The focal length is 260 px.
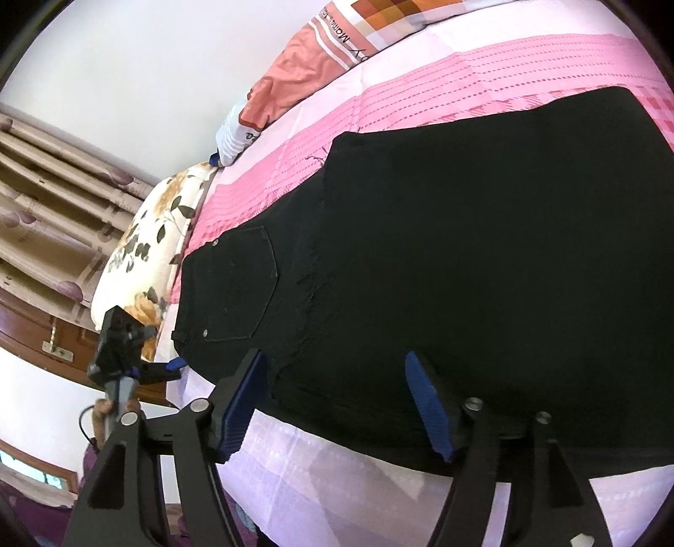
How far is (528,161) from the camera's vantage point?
0.099 metres

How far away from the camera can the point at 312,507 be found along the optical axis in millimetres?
121

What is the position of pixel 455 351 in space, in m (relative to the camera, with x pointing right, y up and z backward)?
(0.054, -0.030, -0.107)

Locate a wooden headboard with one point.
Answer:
(38,328)

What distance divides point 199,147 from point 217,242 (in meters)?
0.704

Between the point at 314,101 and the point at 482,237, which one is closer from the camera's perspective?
the point at 482,237

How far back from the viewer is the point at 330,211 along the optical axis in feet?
0.624

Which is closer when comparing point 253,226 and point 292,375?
point 292,375

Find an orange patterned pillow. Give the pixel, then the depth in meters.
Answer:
(303, 67), 0.360 meters

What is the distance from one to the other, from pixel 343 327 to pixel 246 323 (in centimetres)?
11.3

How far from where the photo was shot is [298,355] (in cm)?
17.4

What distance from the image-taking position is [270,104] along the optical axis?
1.522 ft

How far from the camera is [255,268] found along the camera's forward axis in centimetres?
23.8

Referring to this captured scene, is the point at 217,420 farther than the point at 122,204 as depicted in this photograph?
No

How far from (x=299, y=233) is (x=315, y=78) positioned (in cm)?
37.9

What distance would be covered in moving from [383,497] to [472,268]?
125 mm

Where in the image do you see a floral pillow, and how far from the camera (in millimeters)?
[143, 252], 590 millimeters

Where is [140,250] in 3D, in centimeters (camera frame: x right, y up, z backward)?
(-56.2, 10.3, -59.6)

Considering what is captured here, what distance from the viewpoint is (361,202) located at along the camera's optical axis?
0.172m

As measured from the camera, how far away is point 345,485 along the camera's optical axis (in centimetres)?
11.8
